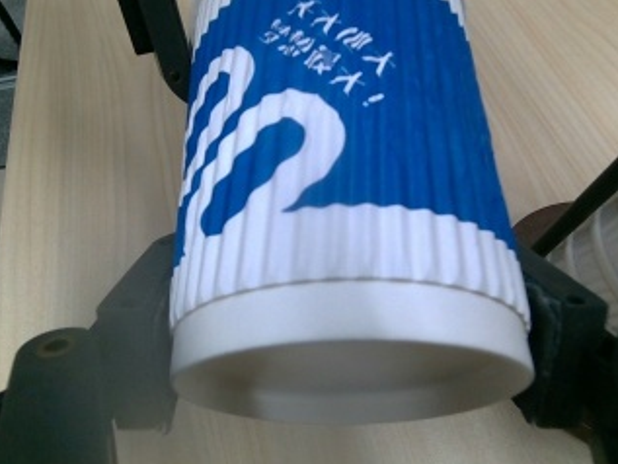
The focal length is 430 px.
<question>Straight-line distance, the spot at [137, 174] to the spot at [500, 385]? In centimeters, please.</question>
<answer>19.6 cm</answer>
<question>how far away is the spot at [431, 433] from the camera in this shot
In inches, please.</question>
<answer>6.3 in</answer>
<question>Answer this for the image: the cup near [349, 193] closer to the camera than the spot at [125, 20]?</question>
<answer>yep</answer>
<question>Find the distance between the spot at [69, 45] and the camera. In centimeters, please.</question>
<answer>26.7 cm</answer>
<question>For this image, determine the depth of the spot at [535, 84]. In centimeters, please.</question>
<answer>25.6 cm</answer>
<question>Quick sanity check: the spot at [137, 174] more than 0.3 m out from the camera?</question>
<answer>nope</answer>
